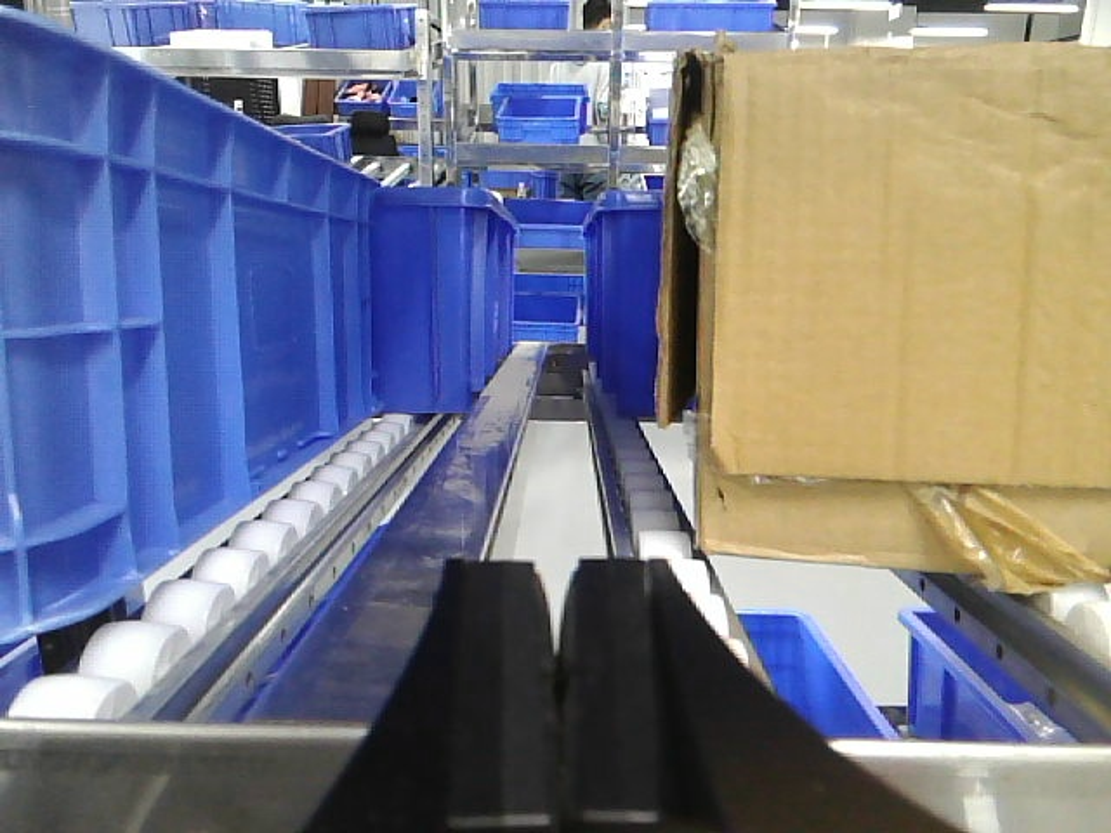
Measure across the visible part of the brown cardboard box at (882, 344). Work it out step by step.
True span: about 20.2 cm
Edge pixels: (882, 565), (884, 48)
Span in the image = sqrt((884 - 882)^2 + (565 - 48)^2) = 517 px
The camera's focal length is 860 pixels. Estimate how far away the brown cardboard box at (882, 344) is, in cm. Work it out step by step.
Distance = focal length * true span / span in the image = 860 * 20.2 / 517 = 33.6 cm
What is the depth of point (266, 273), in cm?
42.0
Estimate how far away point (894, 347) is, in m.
0.335
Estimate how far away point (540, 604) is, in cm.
9.7
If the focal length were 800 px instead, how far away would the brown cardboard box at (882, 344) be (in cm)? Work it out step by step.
Distance = focal length * true span / span in the image = 800 * 20.2 / 517 = 31.3 cm
